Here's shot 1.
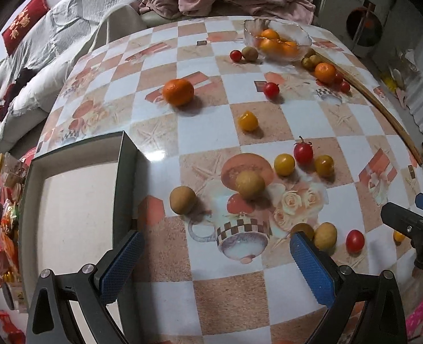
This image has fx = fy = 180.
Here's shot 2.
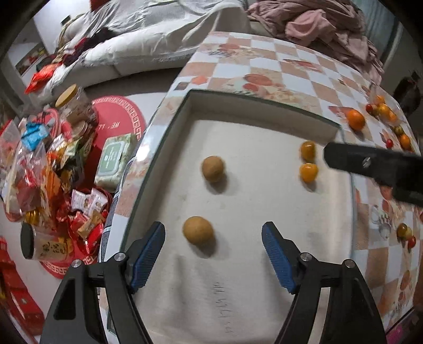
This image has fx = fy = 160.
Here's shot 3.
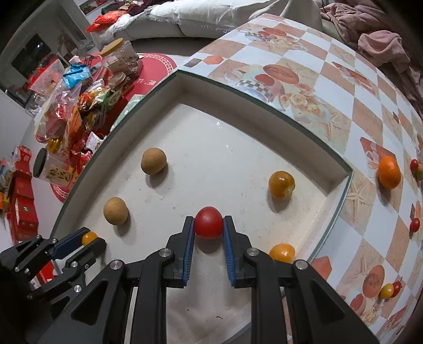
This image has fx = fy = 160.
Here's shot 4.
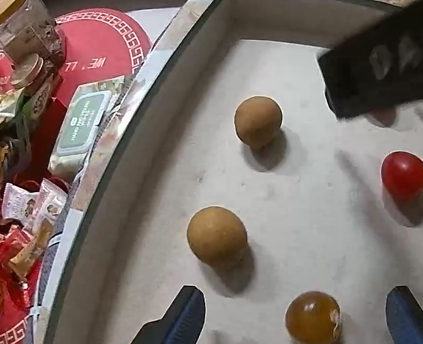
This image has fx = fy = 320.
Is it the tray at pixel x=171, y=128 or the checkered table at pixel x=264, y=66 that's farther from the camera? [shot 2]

The more distant is the checkered table.

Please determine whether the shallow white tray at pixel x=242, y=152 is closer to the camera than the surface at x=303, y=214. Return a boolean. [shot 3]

false

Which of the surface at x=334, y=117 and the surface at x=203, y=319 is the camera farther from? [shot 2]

The surface at x=334, y=117 is the farther one.

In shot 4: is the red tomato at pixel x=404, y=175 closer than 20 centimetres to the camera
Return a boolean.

true

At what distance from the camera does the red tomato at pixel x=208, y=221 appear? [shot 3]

10.9 centimetres from the camera.

